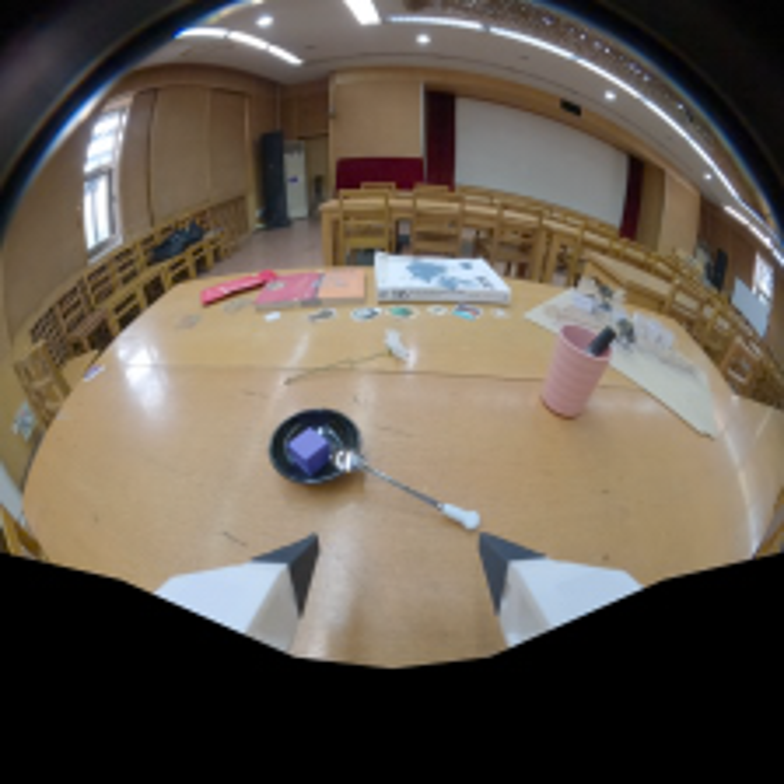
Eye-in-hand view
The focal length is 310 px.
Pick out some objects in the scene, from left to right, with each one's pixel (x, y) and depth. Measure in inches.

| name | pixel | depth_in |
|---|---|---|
| pink booklet | [225, 288] | 25.6 |
| pink booklet | [302, 288] | 24.0 |
| purple cube | [309, 449] | 10.9 |
| black bowl | [337, 432] | 12.6 |
| metal spoon | [344, 460] | 11.1 |
| wooden chair | [362, 211] | 79.7 |
| white flower | [393, 341] | 18.2 |
| wooden chair | [435, 229] | 86.3 |
| wooden chair | [516, 243] | 87.7 |
| pink cup | [572, 379] | 13.0 |
| black marker | [600, 344] | 12.3 |

